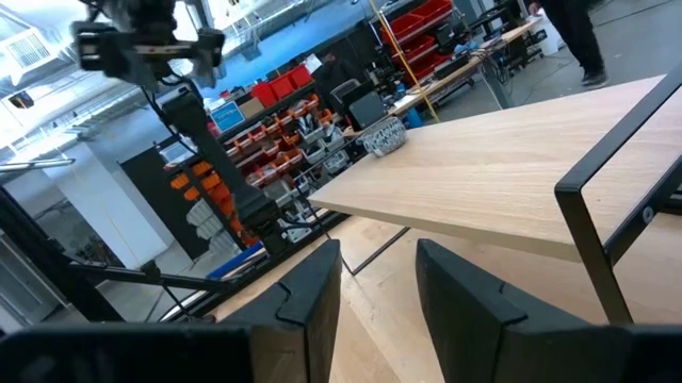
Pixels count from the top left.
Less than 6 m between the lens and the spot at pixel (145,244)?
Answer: Yes
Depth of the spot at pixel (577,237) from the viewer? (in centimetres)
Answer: 14.7 cm
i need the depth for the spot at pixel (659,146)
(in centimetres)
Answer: 18.3 cm
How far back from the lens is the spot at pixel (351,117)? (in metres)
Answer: 2.499 m
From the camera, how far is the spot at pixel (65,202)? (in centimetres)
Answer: 384.8 cm
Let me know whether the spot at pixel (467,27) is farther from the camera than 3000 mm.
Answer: Yes
